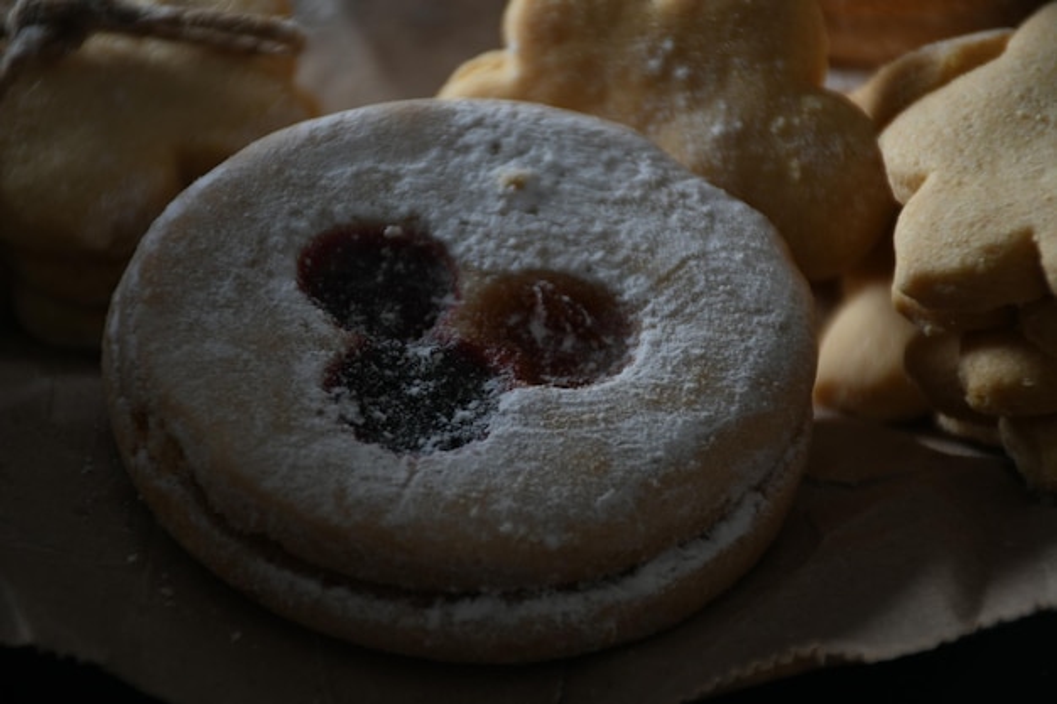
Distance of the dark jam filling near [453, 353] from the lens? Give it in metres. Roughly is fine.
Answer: About 0.18m
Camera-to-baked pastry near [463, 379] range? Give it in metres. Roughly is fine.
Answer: About 0.18m
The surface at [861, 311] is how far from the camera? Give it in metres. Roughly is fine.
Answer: About 0.21m
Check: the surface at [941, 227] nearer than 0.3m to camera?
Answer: Yes
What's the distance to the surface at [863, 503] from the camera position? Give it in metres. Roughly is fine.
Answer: About 0.19m
